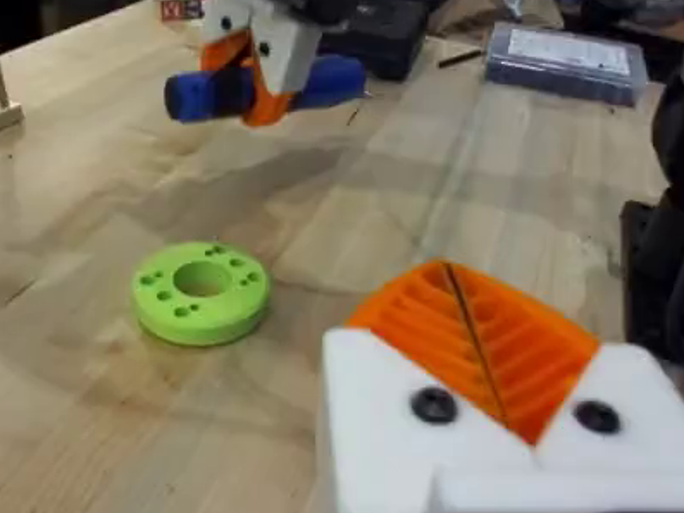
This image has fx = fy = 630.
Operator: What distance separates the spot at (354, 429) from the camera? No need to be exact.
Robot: The depth is 11 centimetres.
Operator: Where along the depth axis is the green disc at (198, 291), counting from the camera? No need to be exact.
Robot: Looks like 42 centimetres.
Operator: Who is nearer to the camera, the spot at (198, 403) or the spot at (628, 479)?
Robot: Looks like the spot at (628, 479).
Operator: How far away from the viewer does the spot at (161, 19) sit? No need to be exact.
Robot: The camera is 89 centimetres from the spot at (161, 19).
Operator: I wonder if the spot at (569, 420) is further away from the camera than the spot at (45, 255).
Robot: nope
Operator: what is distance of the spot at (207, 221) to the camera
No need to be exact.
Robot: I'd say 49 centimetres.
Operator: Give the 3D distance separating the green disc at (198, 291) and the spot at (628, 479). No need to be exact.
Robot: ~35 centimetres
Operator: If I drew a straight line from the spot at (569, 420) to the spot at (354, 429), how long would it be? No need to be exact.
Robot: Estimated: 4 centimetres.
